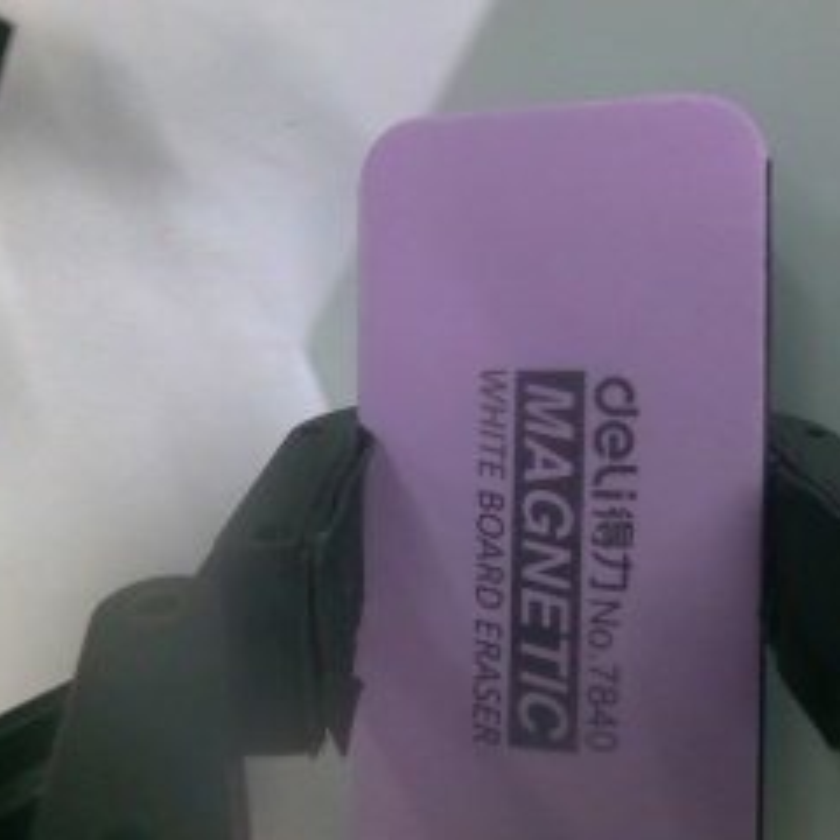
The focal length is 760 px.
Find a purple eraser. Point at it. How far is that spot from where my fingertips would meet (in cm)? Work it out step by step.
Where the fingertips would meet: pixel (545, 463), depth ≈ 11.2 cm
Purple eraser: pixel (561, 379), depth ≈ 8.1 cm
Ahead = object depth − fingertip depth = 8.1 − 11.2 = -3.1 cm
Right of the fingertips ≈ -0.1 cm
Down from the fingertips ≈ -1.1 cm
Distance = √(ahead² + right² + down²) = √((-3.1)² + (-0.1)² + (-1.1)²) = 3.3 cm
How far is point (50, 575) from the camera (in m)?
0.157
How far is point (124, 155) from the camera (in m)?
0.241
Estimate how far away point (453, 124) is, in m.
0.086
